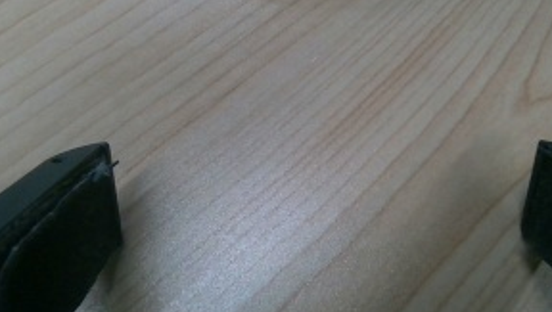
**If I'm looking through this camera, how far away is the spot at (503, 48)?**
About 4.8 inches

**Where along the depth axis is the spot at (501, 115), counting from the camera?**
About 4.4 inches

**How far is the spot at (322, 113) from where the picture was taken?**
About 4.4 inches

**how far away is the spot at (462, 110) from the camera in this shot**
About 4.4 inches

